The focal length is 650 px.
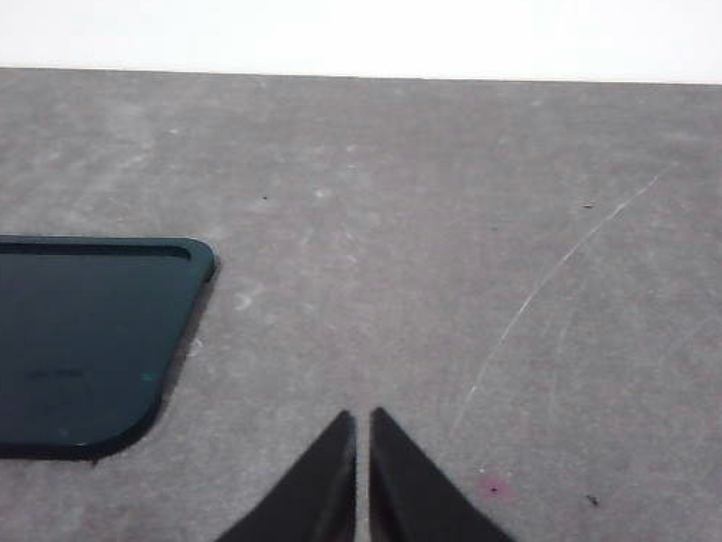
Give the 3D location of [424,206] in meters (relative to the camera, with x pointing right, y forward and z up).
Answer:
(0.044, 0.451, 0.045)

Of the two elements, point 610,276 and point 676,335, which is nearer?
point 676,335

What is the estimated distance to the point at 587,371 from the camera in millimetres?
310

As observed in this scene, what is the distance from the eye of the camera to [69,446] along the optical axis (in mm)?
261

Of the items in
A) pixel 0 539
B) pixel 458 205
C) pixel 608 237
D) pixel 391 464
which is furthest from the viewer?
pixel 458 205

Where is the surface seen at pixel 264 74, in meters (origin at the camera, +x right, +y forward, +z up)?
(-0.103, 0.694, 0.210)

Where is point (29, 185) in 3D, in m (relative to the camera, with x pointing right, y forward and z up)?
(-0.238, 0.469, 0.062)

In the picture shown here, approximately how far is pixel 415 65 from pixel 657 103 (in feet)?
0.792

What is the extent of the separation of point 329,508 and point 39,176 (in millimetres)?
471

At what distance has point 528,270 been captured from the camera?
0.384m

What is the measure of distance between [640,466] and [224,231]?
274 mm

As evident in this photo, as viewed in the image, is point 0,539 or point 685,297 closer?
point 0,539

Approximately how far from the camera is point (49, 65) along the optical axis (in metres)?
0.698

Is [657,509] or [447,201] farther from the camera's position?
[447,201]

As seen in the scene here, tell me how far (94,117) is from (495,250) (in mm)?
392

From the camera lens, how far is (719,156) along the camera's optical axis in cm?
52.8

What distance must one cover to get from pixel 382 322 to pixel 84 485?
0.158 metres

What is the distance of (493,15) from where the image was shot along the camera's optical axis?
65.2 centimetres

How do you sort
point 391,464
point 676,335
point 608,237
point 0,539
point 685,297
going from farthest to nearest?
point 608,237 → point 685,297 → point 676,335 → point 0,539 → point 391,464

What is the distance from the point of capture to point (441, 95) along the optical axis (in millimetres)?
651

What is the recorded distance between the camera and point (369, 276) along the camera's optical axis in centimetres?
37.8

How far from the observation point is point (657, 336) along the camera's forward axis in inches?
13.12

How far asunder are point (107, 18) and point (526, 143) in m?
0.442
